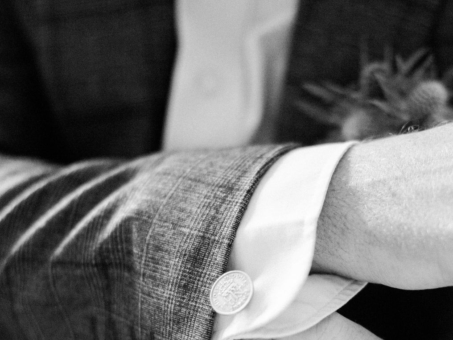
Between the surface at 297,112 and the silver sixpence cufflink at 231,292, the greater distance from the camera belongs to the surface at 297,112.
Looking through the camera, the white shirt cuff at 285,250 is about 39.4 centimetres away.
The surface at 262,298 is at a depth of 39.2 centimetres.
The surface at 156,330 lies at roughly 42.3 centimetres from the camera.
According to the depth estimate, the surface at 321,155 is 40.9 centimetres from the camera.
